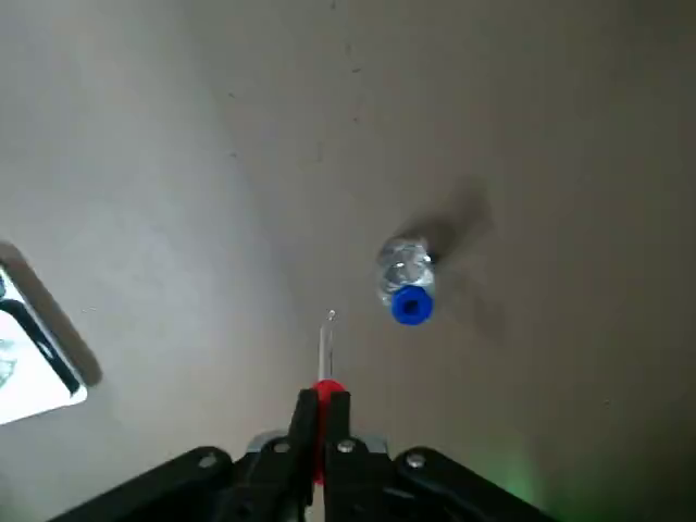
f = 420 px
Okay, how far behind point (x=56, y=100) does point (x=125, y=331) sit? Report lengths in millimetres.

approximately 98 mm

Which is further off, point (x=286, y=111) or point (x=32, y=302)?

point (x=32, y=302)

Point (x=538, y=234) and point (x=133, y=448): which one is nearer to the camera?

point (x=538, y=234)

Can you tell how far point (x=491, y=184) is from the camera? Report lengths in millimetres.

approximately 424 mm

